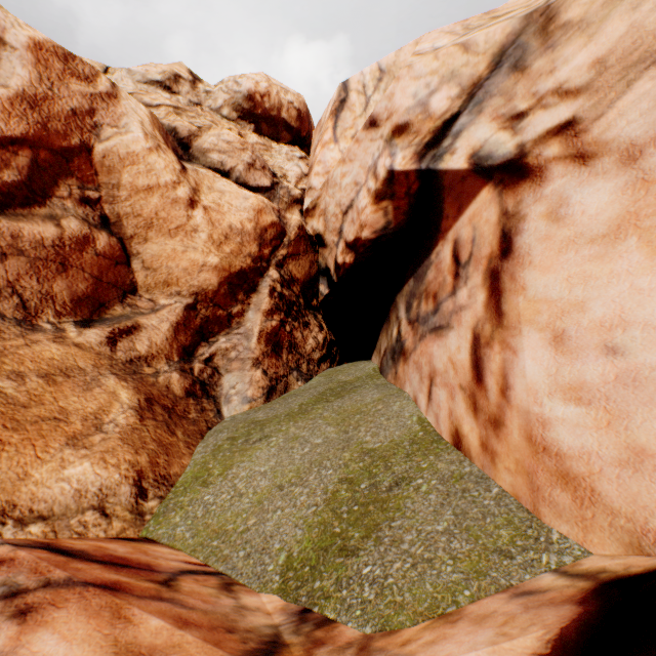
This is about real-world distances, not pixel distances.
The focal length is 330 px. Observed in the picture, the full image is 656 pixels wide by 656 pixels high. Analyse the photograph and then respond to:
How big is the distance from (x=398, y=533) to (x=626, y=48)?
5575 millimetres

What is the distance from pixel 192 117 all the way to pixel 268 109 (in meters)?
3.05

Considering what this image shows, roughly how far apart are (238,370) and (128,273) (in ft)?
11.1

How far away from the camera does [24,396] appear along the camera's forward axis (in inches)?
189

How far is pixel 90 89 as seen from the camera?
20.6ft

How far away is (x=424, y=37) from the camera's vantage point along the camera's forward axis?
7.39 m

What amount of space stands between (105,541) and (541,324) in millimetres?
5906

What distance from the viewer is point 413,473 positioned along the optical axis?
4676 mm

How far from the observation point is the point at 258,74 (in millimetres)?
11164

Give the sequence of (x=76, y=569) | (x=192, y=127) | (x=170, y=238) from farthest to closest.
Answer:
(x=192, y=127), (x=170, y=238), (x=76, y=569)

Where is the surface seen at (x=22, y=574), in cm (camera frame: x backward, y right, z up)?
(-292, -273, -220)

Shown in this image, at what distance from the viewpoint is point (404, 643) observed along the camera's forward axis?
92.3 inches

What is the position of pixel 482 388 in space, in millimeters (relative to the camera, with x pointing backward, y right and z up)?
(-4426, 2082, -823)

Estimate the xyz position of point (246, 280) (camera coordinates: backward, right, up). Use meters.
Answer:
(-8.46, -2.10, 1.23)

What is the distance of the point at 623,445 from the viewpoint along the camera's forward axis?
2.71 m

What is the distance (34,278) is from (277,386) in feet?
18.8

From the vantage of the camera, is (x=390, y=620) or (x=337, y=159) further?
(x=337, y=159)

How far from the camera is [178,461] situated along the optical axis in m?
6.23

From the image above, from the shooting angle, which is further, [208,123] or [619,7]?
[208,123]

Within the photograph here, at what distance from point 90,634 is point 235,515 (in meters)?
2.65

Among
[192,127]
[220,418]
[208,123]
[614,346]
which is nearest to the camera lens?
[614,346]

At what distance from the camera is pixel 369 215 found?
23.7 feet

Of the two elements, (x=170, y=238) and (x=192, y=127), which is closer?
(x=170, y=238)
